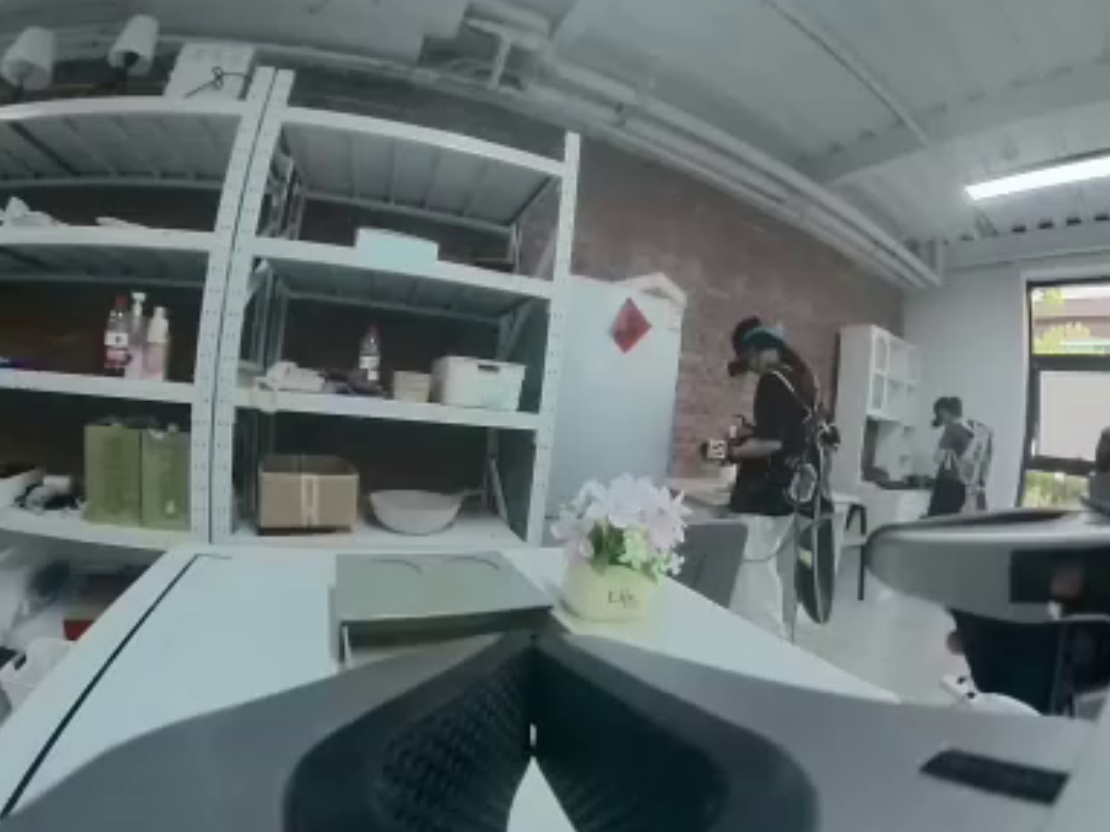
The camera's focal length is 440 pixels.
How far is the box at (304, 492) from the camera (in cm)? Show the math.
Actual size ≈ 27.6 cm
Endpoints: (259, 492), (357, 492)
Size in the image = 357 − 259 = 98 px
Distance = focal length × actual size ÷ size in the image = 440 × 27.6 ÷ 98 = 123.9 cm
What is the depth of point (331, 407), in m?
1.156
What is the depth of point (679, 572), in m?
1.029
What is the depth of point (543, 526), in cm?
139.8
